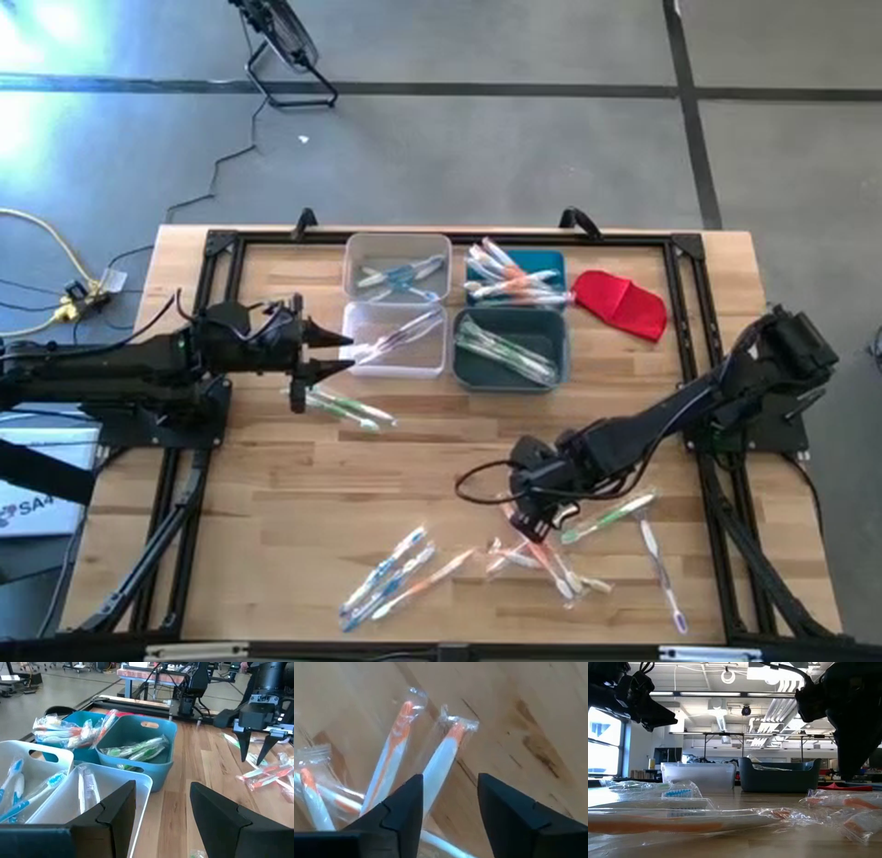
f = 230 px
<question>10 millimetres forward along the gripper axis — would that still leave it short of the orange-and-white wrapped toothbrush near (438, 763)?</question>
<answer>Yes.</answer>
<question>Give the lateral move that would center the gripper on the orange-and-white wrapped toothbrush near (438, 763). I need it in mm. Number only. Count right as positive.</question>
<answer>-7</answer>
